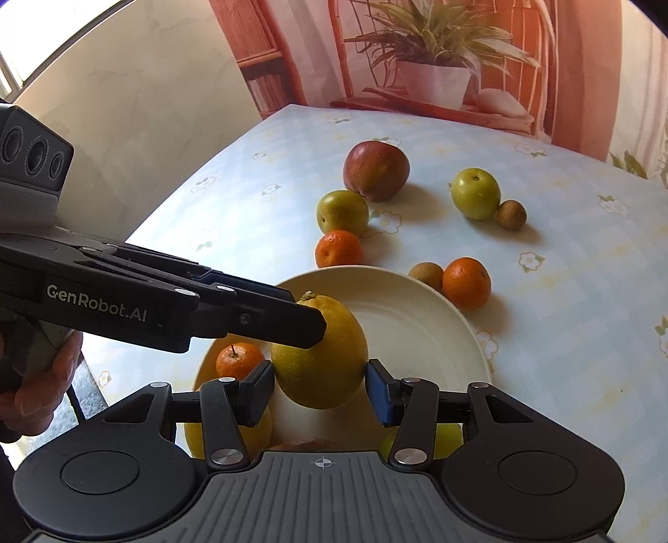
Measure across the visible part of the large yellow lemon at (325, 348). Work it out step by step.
True span ≈ 5.2 cm
Edge pixels: (294, 402), (348, 310)
Span in pixels = √((348 - 294)² + (402 - 310)²) = 107 px
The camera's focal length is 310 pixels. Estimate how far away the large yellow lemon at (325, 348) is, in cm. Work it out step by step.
Depth = focal length × true span / span in pixels = 310 × 5.2 / 107 = 15.1 cm
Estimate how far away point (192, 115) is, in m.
0.86
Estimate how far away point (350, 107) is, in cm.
60.0
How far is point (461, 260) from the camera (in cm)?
20.3
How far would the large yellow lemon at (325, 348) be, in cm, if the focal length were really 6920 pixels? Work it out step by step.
Depth = focal length × true span / span in pixels = 6920 × 5.2 / 107 = 336.3 cm
